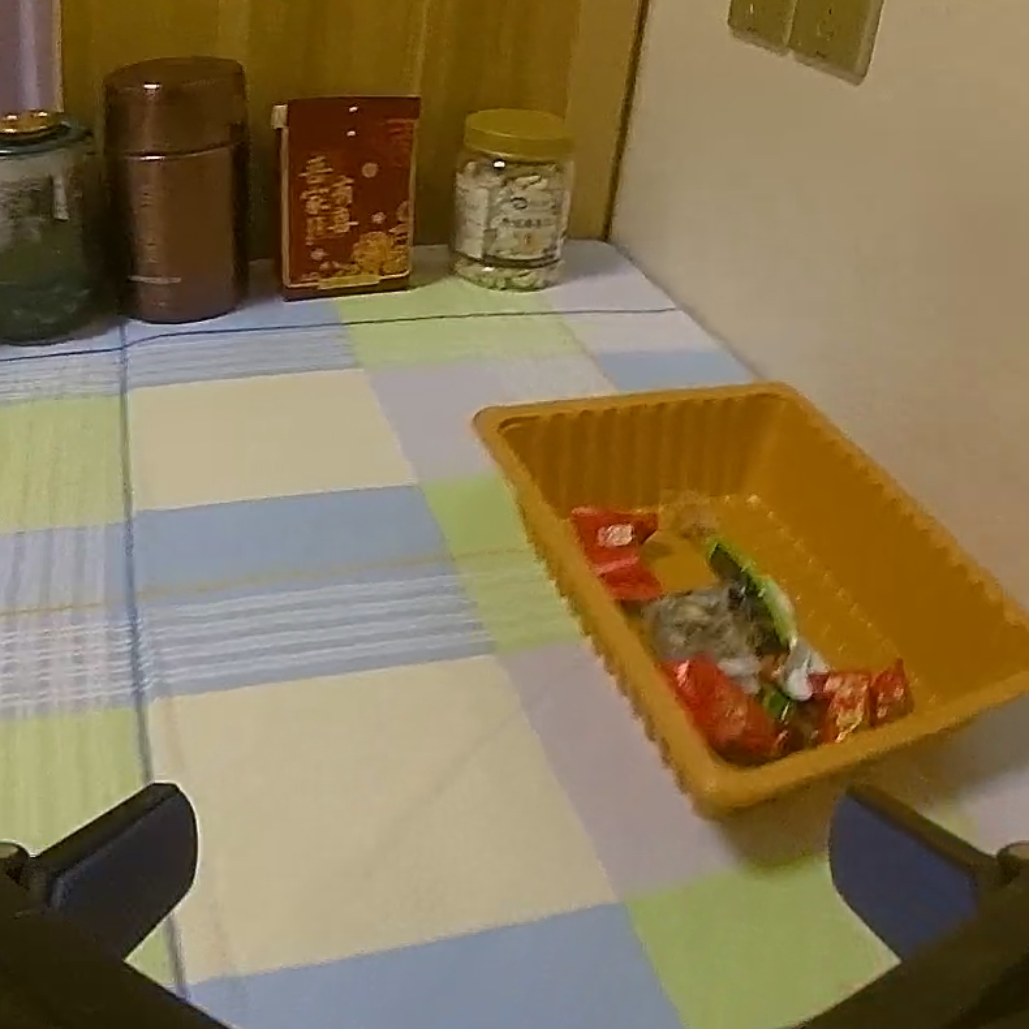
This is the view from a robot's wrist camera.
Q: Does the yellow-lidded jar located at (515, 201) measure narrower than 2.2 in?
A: No.
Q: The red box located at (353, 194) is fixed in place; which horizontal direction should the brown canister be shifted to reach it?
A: Right.
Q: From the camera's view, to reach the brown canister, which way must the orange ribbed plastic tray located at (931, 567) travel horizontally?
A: Left.
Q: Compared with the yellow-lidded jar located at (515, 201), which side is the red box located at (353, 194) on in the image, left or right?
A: Left.
